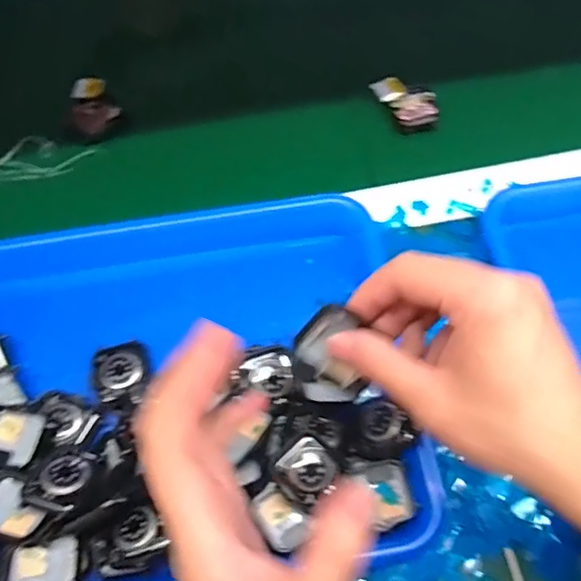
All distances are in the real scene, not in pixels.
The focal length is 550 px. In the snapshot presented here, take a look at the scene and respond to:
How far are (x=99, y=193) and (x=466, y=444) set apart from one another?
0.39 metres

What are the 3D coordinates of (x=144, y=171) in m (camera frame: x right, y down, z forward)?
(-0.124, -0.097, 0.509)

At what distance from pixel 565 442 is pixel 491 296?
65mm

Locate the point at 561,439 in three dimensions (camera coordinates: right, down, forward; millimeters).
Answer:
(109, 61, 204)

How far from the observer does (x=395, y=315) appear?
26.4 cm

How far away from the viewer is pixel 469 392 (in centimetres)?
21.3

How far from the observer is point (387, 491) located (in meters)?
0.31

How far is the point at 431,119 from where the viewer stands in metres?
0.46

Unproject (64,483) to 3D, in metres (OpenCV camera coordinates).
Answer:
(-0.127, 0.113, 0.311)

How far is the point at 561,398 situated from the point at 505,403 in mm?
24

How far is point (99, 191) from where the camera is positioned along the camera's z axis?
19.45 inches

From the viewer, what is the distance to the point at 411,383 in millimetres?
231

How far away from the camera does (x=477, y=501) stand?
0.32 meters

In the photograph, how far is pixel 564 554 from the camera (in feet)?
0.98

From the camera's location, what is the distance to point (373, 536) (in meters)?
0.30
